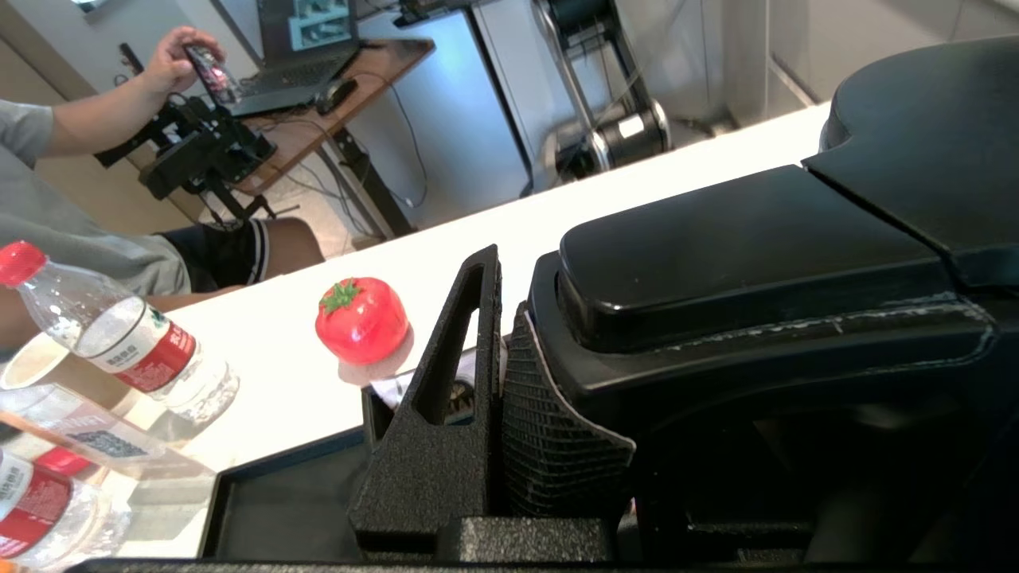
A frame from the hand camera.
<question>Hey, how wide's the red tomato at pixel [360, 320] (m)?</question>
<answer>0.08 meters</answer>
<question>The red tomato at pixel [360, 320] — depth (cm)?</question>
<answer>43 centimeters</answer>
